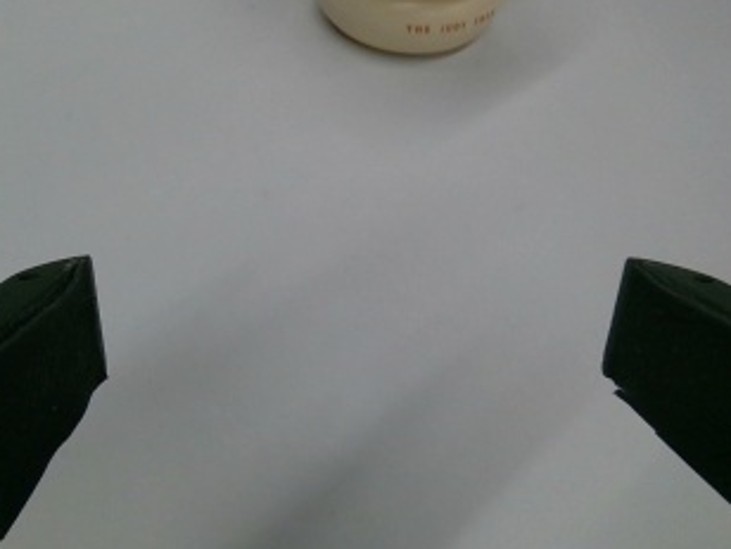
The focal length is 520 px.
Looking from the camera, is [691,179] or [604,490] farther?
[691,179]

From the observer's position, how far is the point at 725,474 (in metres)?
0.076

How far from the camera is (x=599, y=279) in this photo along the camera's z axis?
0.213 metres

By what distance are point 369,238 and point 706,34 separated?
255mm

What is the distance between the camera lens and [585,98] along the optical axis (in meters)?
0.272

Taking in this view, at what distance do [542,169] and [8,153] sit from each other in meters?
0.239

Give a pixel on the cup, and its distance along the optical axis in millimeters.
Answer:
[411,17], 255 millimeters

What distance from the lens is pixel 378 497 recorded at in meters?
0.160

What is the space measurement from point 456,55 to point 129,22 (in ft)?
0.584

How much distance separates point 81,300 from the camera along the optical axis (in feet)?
0.264

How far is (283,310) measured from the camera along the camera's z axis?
0.620ft

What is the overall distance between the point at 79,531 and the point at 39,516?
1.3 cm

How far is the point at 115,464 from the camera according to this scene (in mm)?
154

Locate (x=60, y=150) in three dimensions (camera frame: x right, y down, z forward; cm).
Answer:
(-13.5, -5.5, 21.6)

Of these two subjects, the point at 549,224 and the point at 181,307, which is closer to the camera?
the point at 181,307

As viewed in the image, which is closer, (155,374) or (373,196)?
(155,374)

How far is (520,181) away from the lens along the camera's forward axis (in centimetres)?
23.6

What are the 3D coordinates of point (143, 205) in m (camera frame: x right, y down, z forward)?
(-0.092, -0.029, 0.206)
